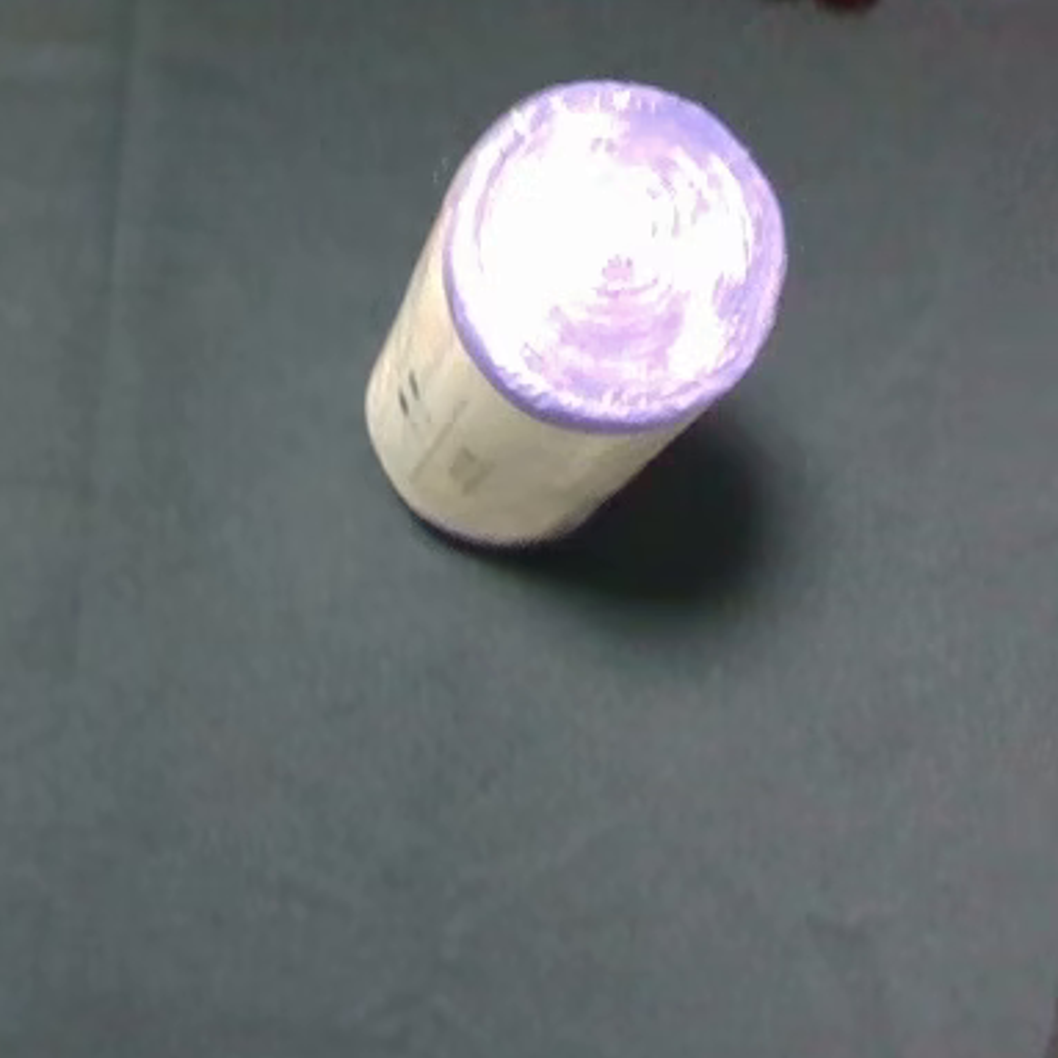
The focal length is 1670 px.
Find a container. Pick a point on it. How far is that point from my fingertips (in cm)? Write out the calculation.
Where the fingertips would meet: at (337, 1017), depth ≈ 12.4 cm
Container: at (570, 321), depth ≈ 29.9 cm
Forward = object depth − fingertip depth = 29.9 − 12.4 = 17.5 cm
Right of the fingertips ≈ 4.6 cm
Down from the fingertips ≈ -8.1 cm
Distance = √(forward² + right² + down²) = √(17.5² + 4.6² + (-8.1)²) = 19.8 cm
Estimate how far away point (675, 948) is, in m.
0.398
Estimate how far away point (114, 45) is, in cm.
42.0
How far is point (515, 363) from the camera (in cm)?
29.9
